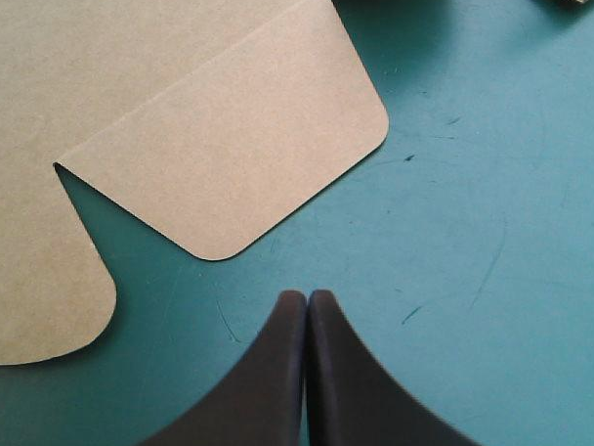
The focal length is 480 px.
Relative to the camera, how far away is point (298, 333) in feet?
0.318

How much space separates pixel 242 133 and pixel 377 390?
0.191m

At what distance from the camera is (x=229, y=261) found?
8.92 inches

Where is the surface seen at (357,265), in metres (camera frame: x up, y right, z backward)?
(-0.020, 0.028, -0.224)

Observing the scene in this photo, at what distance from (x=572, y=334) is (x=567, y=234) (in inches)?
1.79

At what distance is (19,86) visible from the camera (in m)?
0.264

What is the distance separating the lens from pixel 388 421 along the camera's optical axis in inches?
2.73

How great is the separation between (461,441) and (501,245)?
178mm

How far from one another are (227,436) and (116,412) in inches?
6.45

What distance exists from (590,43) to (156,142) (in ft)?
0.793

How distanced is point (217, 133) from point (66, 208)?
0.082 meters

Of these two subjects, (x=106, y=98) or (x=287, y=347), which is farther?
(x=106, y=98)

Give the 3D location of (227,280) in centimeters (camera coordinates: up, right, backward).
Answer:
(-2.6, -3.2, -22.4)

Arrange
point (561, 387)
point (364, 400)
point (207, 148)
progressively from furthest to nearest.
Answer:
1. point (207, 148)
2. point (561, 387)
3. point (364, 400)

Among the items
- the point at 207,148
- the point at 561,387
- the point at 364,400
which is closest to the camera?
the point at 364,400

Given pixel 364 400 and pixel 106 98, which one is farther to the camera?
pixel 106 98

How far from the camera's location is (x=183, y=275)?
225 mm

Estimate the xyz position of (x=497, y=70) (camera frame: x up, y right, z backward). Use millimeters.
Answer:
(82, 109, -259)

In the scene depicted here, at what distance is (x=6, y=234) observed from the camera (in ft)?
0.767

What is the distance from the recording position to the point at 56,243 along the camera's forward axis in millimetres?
232

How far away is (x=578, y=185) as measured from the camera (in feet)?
0.768

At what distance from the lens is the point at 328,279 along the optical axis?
22.2 cm
